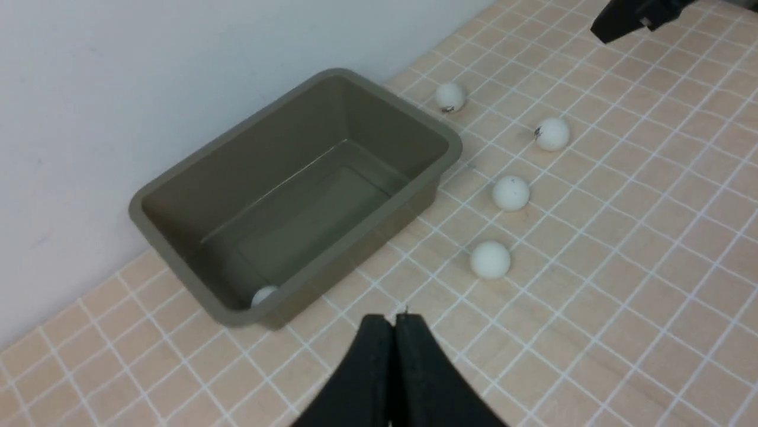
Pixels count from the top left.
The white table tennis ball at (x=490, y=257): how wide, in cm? About 4.0 cm.
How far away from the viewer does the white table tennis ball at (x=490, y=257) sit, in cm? About 53.5 cm.
